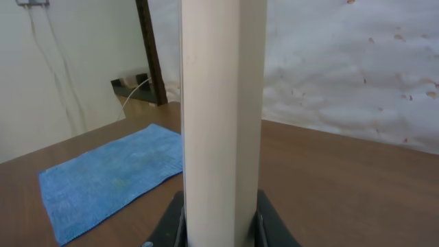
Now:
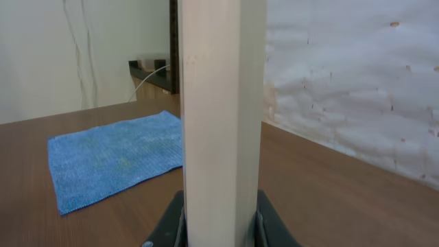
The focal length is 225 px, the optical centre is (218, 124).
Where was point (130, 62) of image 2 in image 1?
[113, 82]
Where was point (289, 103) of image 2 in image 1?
[269, 94]
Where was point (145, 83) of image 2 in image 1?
[131, 99]
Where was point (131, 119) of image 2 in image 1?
[120, 138]
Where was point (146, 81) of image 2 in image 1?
[131, 98]
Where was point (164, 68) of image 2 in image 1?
[147, 81]
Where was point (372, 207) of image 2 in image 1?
[362, 179]
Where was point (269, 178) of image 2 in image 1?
[261, 170]
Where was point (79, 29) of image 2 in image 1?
[54, 59]
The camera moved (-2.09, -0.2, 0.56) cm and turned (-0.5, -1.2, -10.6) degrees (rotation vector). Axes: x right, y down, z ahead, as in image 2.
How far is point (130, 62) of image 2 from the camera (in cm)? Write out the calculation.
Same point in image 1: (113, 82)
Lens distortion: small
Corrected for the turn = (113, 82) rotated by (0.5, 1.2, 10.6) degrees = (128, 62)
Disparity in x = 128 - 130 = -2 px, too small to triangulate
Depth by eye ≈ 156.5 cm
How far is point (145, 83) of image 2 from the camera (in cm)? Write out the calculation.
Same point in image 1: (131, 99)
Lens distortion: small
Corrected for the turn = (131, 99) rotated by (0.5, 1.2, 10.6) degrees = (142, 82)
Disparity in x = 142 - 145 = -3 px, too small to triangulate
Depth by eye ≈ 140.1 cm
